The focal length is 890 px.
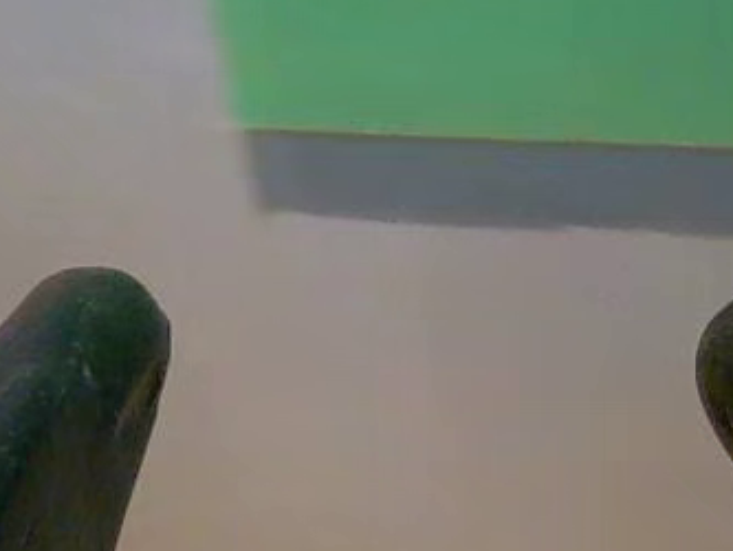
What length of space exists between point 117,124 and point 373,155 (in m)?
0.140

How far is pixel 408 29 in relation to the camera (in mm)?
387

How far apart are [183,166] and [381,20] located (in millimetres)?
148

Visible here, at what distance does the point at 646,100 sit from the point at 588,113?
2.5cm

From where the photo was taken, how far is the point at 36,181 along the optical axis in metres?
0.514

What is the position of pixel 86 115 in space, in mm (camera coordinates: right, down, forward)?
(-149, -85, 475)

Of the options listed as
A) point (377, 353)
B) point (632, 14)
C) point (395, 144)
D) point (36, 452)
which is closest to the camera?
point (36, 452)

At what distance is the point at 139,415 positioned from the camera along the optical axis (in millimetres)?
92

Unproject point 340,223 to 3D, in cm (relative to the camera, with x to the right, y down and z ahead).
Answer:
(-1.4, -2.8, 47.6)

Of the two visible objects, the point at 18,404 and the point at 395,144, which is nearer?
the point at 18,404

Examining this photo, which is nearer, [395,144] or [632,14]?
[632,14]

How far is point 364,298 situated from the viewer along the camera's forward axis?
0.503 m

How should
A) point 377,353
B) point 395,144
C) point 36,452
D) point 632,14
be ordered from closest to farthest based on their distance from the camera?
point 36,452, point 632,14, point 395,144, point 377,353

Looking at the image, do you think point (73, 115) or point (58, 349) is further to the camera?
point (73, 115)

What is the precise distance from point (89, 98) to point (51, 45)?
32 mm

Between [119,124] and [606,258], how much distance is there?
26.4cm

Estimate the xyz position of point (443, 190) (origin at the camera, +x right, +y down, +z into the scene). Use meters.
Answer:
(0.039, -0.043, 0.449)

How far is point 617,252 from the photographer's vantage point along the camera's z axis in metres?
0.447

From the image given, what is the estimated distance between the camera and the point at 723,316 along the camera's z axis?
0.316ft

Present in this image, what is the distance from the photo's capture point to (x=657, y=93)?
14.92 inches

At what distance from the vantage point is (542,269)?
1.523 feet

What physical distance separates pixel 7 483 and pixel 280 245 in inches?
17.03

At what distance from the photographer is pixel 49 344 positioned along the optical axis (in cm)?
7.9
